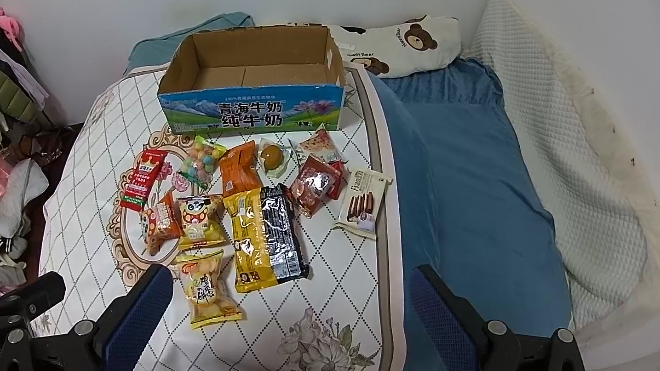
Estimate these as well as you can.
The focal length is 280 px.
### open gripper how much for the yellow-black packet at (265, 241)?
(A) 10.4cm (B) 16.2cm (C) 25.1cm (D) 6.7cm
A

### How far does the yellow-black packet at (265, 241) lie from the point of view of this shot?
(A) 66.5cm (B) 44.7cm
B

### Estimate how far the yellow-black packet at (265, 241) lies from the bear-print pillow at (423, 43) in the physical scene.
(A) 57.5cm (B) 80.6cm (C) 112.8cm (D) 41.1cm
C

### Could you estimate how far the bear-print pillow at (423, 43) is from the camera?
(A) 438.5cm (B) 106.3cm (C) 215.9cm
B

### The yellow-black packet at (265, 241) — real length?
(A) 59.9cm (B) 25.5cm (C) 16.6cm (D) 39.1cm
C

